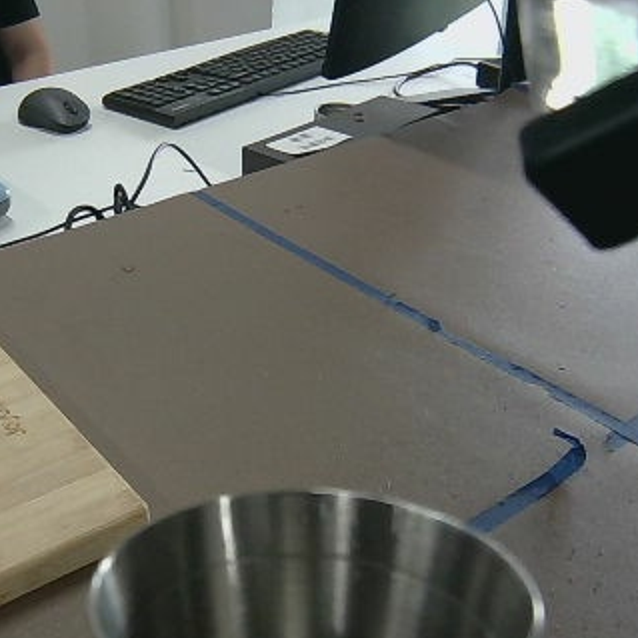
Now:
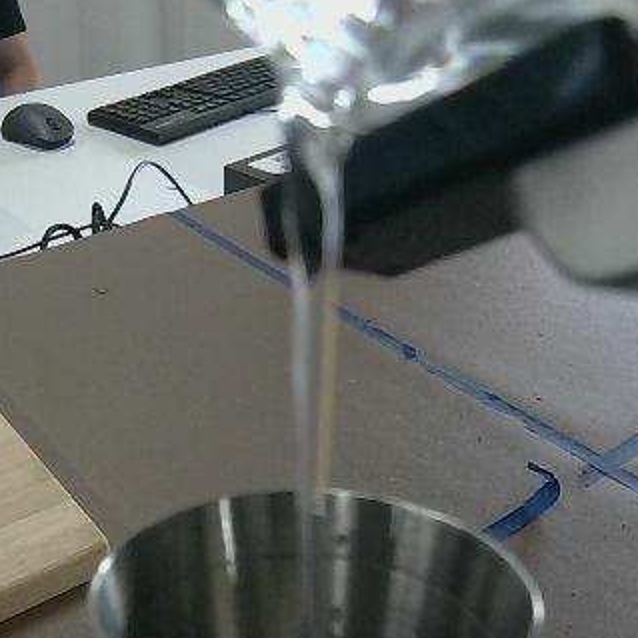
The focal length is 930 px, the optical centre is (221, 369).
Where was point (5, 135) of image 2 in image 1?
[21, 119]
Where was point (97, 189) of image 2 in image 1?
[116, 171]
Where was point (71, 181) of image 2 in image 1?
[89, 163]
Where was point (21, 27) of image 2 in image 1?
[34, 12]
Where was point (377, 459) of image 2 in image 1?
[405, 427]
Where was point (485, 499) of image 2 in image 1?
[511, 464]
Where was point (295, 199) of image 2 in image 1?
moved
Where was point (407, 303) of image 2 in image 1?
[429, 277]
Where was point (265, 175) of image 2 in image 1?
[283, 155]
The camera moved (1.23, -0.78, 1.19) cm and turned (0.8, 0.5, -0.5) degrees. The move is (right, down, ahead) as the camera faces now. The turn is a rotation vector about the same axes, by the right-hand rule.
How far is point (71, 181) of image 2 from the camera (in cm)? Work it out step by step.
Match in image 1: (89, 163)
Lens distortion: small
Corrected for the turn = (89, 163) rotated by (-0.8, -0.5, 0.5) degrees = (83, 175)
Disparity in x = 83 - 71 = 12 px
Pixels from centre = 83 - 221 = -138 px
Depth = (focal length × move right - pixels from centre × move ahead) / disparity = (930 × 1.23 - (-138) × 1.19) / 12 = (1143.9 - (-164.22)) / 12 = 1308.12 / 12 = 109.0 cm
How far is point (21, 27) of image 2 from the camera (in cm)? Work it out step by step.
Match in image 1: (34, 12)
Lens distortion: small
Corrected for the turn = (34, 12) rotated by (-0.8, -0.5, 0.5) degrees = (30, 25)
Disparity in x = 30 - 21 = 9 px, too small to triangulate
Depth by eye ≈ 157.1 cm
